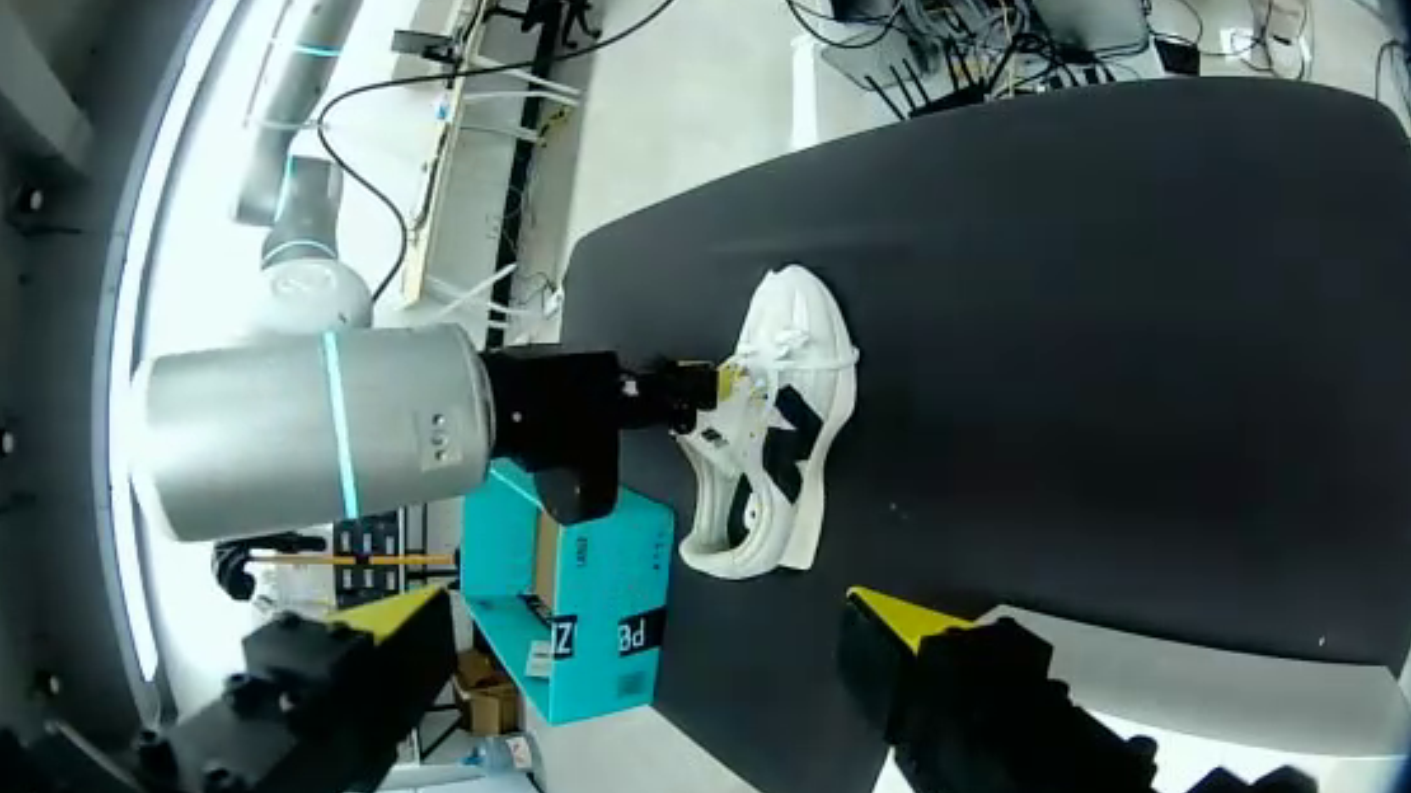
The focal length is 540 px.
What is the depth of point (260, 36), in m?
2.236
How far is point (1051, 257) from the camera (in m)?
0.297
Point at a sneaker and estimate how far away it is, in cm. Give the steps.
Location: (761, 446)
Opposite edges: (726, 579), (806, 271)
Span in the image = sqrt((806 - 726)^2 + (579 - 271)^2) = 318 px
True span: about 27.9 cm
Distance = focal length * true span / span in the image = 540 * 27.9 / 318 = 47.4 cm
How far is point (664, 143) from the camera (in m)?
2.090
